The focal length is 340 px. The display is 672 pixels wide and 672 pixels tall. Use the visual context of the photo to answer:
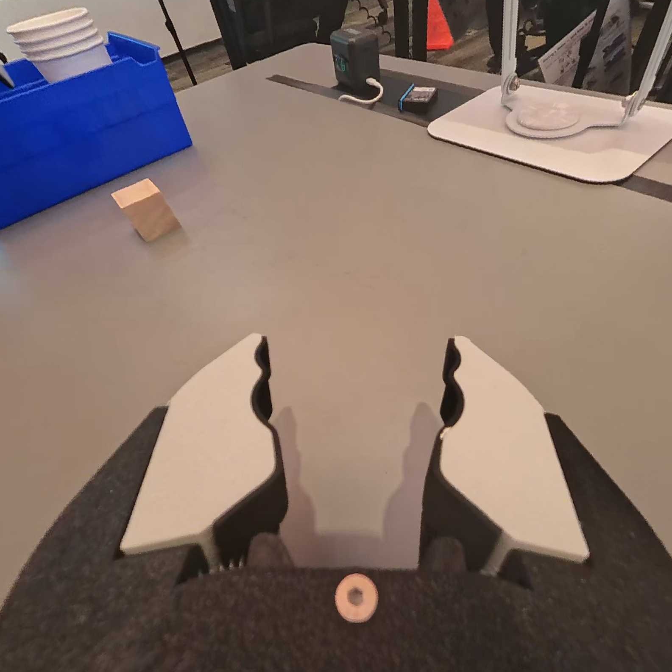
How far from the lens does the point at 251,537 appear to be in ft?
0.220

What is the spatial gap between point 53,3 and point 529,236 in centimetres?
528.8

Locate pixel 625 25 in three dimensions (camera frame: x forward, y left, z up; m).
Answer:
(1.172, -0.986, 1.037)

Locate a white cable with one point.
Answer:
(377, 85)

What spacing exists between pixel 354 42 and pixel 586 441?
578 mm

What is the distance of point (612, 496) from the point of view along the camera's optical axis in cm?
6.2

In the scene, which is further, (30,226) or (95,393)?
(30,226)

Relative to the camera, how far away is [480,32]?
3.308 metres

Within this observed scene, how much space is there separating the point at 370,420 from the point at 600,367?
0.460 feet

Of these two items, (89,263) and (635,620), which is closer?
(635,620)

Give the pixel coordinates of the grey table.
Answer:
(393,263)

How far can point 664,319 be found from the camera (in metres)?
0.202

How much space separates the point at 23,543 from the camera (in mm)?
189

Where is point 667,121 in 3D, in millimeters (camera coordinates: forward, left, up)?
(339, -338, 214)

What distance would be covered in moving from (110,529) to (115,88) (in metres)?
0.530

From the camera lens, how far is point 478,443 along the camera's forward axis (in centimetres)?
7.6

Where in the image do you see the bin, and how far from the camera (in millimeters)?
[62, 139], 433 millimeters

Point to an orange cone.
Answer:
(437, 20)

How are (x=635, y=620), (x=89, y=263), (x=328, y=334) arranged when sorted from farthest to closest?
(x=89, y=263) → (x=328, y=334) → (x=635, y=620)

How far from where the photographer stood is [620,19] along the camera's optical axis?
1.159 m

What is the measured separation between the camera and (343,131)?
0.467 meters
